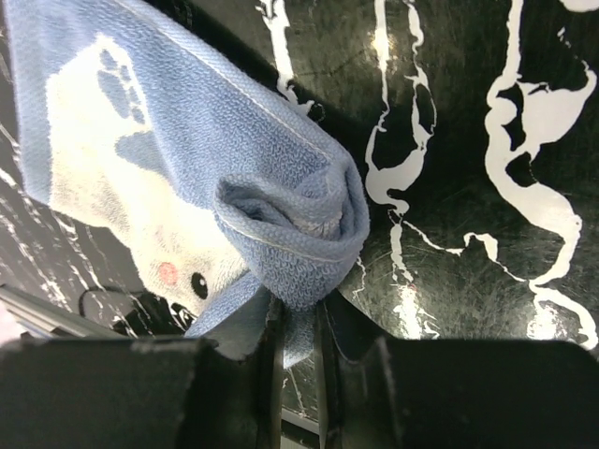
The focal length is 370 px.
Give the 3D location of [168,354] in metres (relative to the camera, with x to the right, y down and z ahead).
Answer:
(-0.012, 0.012, 0.033)

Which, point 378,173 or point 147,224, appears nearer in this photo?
point 378,173

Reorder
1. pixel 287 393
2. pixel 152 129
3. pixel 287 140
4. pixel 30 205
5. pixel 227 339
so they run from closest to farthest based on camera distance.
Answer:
pixel 227 339
pixel 287 140
pixel 152 129
pixel 287 393
pixel 30 205

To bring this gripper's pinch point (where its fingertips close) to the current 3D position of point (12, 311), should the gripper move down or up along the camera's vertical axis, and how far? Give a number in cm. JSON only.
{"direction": "down", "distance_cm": 12.1}

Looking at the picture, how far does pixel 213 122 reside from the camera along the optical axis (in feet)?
0.432

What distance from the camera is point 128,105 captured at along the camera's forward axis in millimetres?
151

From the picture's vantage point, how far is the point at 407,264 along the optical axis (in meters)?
0.141

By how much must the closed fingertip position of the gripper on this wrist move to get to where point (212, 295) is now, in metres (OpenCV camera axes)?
(-0.042, 0.013, 0.028)

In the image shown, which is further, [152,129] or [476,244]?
[152,129]

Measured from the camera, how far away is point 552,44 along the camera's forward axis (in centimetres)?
8.6

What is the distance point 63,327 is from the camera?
0.476 meters

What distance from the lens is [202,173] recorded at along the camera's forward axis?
0.143 meters

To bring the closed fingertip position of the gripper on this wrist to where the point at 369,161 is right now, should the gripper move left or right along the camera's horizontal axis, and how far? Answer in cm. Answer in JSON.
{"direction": "right", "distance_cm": 2.5}

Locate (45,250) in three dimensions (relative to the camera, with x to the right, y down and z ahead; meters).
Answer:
(-0.259, 0.022, 0.364)

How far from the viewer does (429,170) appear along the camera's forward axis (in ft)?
0.385

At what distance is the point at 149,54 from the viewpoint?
0.433 ft

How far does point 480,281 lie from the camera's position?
0.128 m

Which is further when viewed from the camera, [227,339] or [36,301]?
[36,301]

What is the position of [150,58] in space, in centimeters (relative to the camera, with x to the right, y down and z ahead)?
(-5.6, -6.2, 13.3)

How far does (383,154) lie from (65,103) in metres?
0.149

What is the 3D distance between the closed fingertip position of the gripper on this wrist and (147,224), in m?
0.086

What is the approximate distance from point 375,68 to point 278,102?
33mm

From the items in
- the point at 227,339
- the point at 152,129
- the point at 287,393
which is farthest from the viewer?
the point at 287,393

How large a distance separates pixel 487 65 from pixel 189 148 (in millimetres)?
104

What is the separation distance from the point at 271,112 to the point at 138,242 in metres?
0.113

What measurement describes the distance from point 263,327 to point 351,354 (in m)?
0.050

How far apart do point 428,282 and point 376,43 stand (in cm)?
8.7
